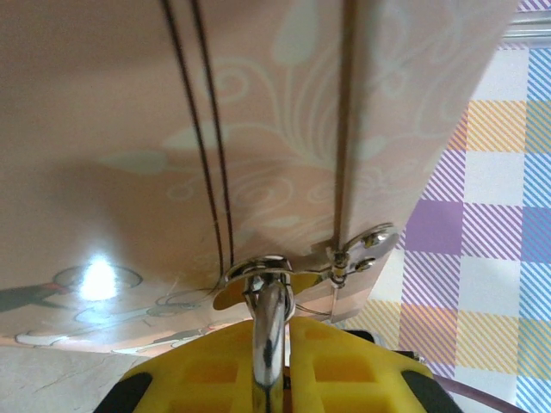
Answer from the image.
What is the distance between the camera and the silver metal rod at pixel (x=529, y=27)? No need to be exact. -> 544 millimeters
